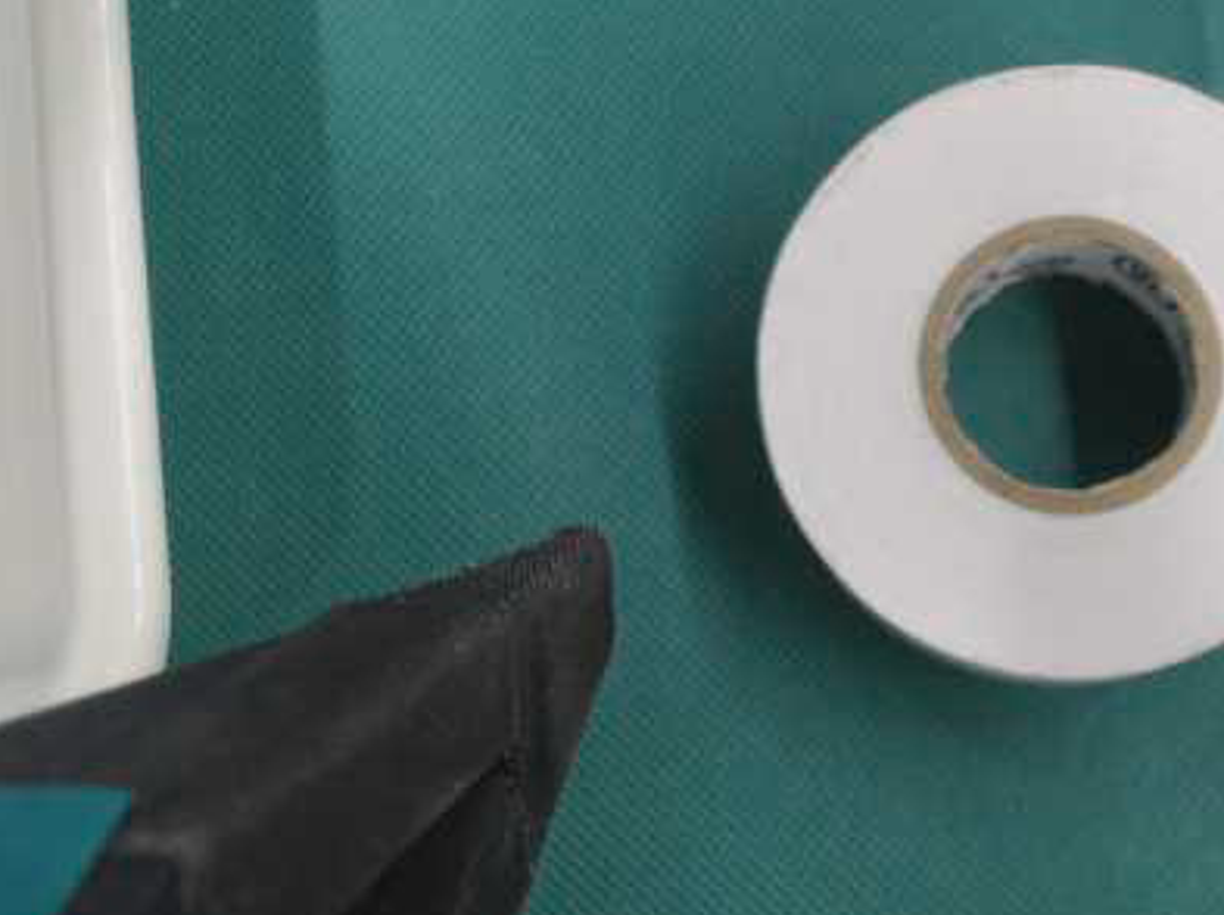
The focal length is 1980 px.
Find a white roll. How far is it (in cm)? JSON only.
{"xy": [1119, 178], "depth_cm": 24.1}
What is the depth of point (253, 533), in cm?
25.1
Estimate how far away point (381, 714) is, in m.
0.12
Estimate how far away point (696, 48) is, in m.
0.26
